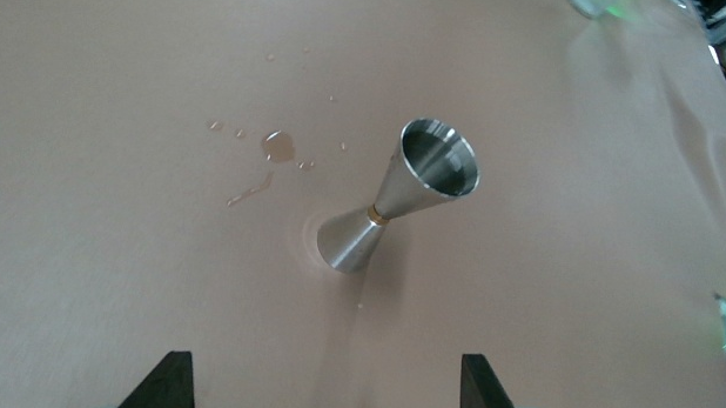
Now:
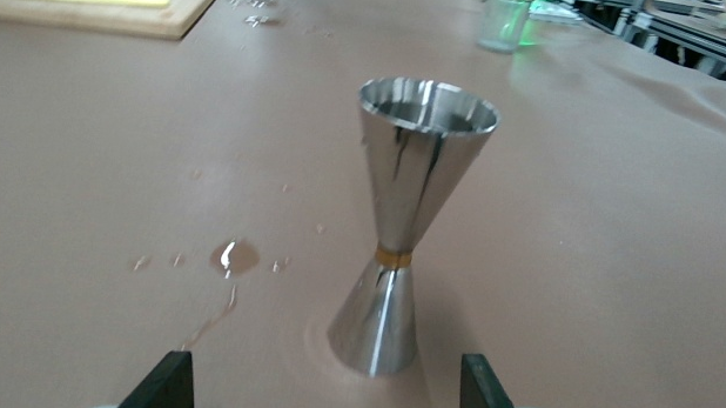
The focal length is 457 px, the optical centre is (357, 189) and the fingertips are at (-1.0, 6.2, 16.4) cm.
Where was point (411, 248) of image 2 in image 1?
[391, 218]
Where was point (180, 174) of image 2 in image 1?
[259, 53]
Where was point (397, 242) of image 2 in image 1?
[385, 210]
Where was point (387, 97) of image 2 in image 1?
[420, 128]
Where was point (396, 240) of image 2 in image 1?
[385, 209]
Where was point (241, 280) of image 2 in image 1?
[276, 167]
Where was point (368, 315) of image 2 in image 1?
[347, 236]
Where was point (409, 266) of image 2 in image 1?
[385, 224]
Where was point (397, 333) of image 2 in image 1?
[359, 254]
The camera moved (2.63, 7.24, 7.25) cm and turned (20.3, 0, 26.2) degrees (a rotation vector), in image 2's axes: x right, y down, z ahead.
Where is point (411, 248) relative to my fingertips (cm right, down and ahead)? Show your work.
Match in image 1: (391, 218)
Lens distortion: small
Without the rotation = (391, 218) rotated by (-20.3, 0, -26.2) degrees = (443, 365)
Disparity in y = 365 - 248 = 117 px
Pixels from centre = 365 - 189 = 176 px
Depth = (focal length * move down - pixels from centre * move ahead) / disparity = (457 * 7.24 - 176 * 7.25) / 117 = (3308.68 - 1276) / 117 = 2032.68 / 117 = 17.4 cm
Right of the camera = (x - centre x) * depth / focal length = (411 - 357) * 17.4 / 457 = 2.1 cm
Down from the camera = (y - centre y) * depth / focal length = (248 - 189) * 17.4 / 457 = 2.2 cm
From the fingertips = (right, down, depth) - fingertips = (2.1, 2.2, 17.4) - (-1.0, 6.2, 16.4) = (3.1, -4.0, 1.0) cm
Would the fingertips close on that exact spot? no
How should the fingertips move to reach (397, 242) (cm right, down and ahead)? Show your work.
Match in image 1: (385, 210)
Lens distortion: small
Without the rotation = (385, 210) rotated by (-20.3, 0, -26.2) degrees = (433, 360)
Disparity in y = 360 - 242 = 118 px
Pixels from centre = 360 - 189 = 171 px
Depth = (focal length * move down - pixels from centre * move ahead) / disparity = (457 * 7.24 - 171 * 7.25) / 118 = (3308.68 - 1239.75) / 118 = 2068.93 / 118 = 17.5 cm
Right of the camera = (x - centre x) * depth / focal length = (397 - 357) * 17.5 / 457 = 1.5 cm
Down from the camera = (y - centre y) * depth / focal length = (242 - 189) * 17.5 / 457 = 2.0 cm
From the fingertips = (right, down, depth) - fingertips = (1.5, 2.0, 17.5) - (-1.0, 6.2, 16.4) = (2.5, -4.2, 1.1) cm
Would the fingertips close on that exact spot? no
